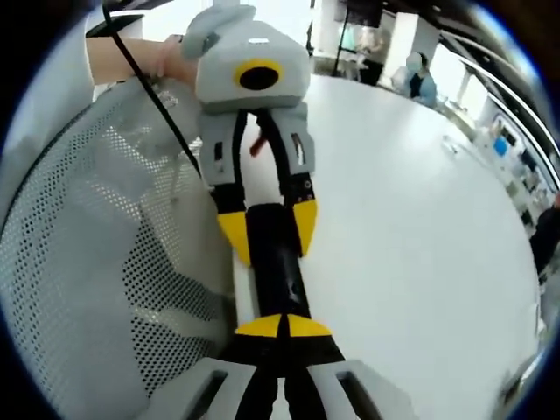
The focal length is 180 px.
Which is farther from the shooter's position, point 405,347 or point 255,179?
point 255,179

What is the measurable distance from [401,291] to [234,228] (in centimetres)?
16.9

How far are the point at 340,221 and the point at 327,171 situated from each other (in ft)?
0.256

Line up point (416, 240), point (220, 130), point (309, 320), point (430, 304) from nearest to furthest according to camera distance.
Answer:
point (309, 320)
point (220, 130)
point (430, 304)
point (416, 240)

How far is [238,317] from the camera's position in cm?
13.3

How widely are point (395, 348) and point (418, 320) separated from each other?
0.040m

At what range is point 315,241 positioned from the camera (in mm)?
175

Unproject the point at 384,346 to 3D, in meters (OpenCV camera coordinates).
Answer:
(0.093, 0.108, 0.122)

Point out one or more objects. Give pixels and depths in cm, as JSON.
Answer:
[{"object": "remote", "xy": [276, 267], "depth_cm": 14.1}]

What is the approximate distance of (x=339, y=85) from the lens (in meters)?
0.493

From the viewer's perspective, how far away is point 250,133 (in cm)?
26.6

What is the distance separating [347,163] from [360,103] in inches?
12.90

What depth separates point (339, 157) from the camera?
0.247m

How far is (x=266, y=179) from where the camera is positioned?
0.698 feet

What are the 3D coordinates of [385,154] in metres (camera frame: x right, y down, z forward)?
(0.180, -0.124, 0.268)

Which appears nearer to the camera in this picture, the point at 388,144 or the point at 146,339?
the point at 146,339

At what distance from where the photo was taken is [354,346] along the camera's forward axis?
0.124 m

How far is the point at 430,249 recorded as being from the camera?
0.175 metres
